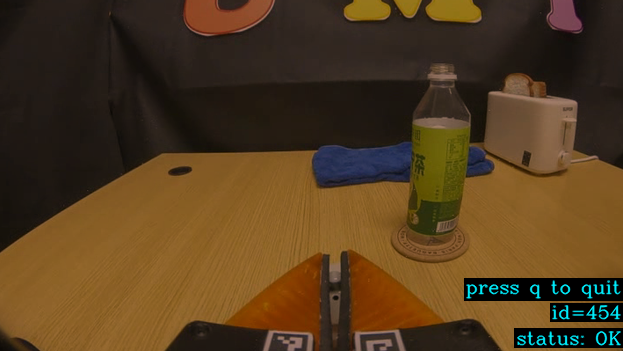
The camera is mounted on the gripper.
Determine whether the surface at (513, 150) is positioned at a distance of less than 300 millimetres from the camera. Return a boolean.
False
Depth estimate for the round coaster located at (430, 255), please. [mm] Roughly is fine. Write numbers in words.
Two hundred forty-eight millimetres
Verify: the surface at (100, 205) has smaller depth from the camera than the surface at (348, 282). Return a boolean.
False
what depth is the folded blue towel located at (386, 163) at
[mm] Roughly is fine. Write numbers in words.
Four hundred seventy-eight millimetres
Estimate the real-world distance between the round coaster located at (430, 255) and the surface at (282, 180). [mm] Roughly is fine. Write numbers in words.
Three hundred five millimetres
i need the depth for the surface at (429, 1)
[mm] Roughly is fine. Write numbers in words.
Five hundred two millimetres
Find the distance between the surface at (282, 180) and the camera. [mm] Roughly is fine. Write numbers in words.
Four hundred ninety-one millimetres
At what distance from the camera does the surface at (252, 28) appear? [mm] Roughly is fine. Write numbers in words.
Five hundred ninety-seven millimetres
